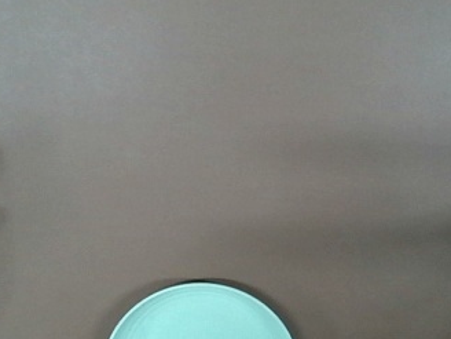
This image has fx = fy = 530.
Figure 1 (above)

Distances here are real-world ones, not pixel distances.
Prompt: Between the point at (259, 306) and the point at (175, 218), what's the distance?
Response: 4.7 in.

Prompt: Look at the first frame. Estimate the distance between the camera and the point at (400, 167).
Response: 20.8 in.

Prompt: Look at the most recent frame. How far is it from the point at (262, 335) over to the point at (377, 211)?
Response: 6.8 in.

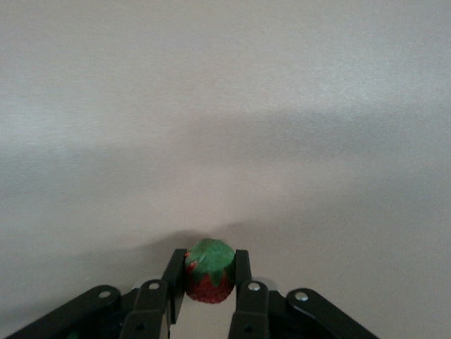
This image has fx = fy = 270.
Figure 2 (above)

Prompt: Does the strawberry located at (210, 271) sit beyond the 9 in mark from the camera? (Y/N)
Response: N.

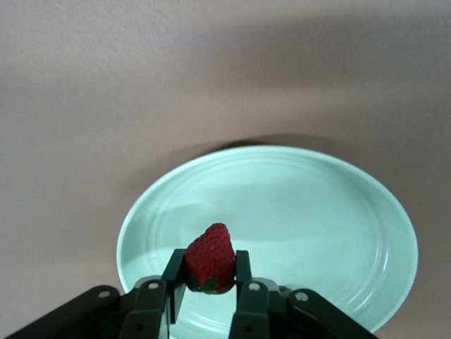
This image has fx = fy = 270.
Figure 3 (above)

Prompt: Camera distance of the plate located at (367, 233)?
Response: 7.4 in.

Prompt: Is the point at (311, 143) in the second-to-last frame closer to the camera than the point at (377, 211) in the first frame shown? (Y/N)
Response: Y.

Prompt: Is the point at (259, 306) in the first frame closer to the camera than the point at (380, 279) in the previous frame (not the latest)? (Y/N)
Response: N.

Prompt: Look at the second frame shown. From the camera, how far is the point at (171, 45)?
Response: 6.2 in.

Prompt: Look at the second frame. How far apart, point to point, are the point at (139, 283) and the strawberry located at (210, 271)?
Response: 2.5 in.

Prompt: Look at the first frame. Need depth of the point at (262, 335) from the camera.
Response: 21.4 in.

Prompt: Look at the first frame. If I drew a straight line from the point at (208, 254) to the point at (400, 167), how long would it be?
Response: 8.2 in.

